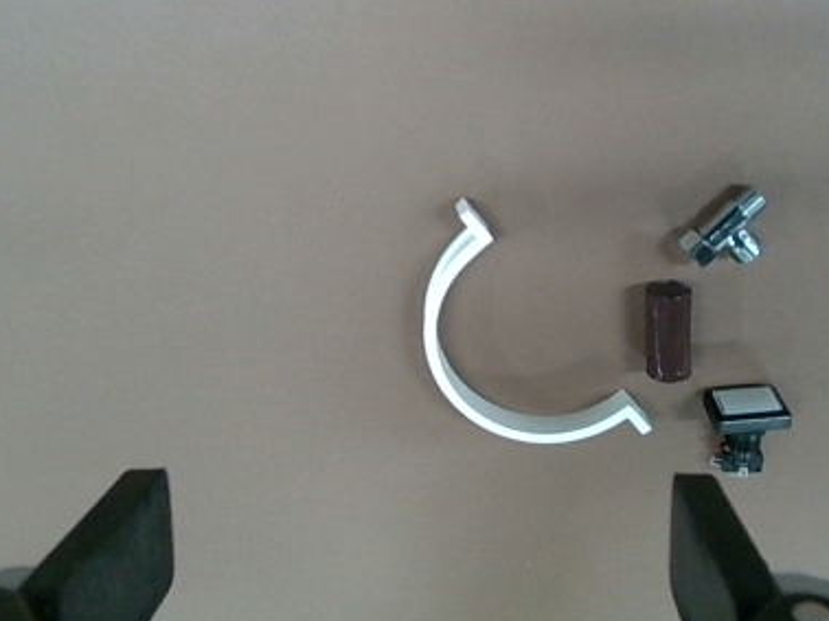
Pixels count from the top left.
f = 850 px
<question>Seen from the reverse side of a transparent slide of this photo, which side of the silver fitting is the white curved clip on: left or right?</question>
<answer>Right</answer>
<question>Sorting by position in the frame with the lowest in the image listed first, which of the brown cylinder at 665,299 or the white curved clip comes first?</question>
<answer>The white curved clip</answer>
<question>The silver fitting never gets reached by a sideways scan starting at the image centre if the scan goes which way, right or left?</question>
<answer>Left</answer>
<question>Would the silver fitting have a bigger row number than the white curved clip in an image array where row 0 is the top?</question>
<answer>No</answer>
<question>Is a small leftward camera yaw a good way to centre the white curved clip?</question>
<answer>No</answer>
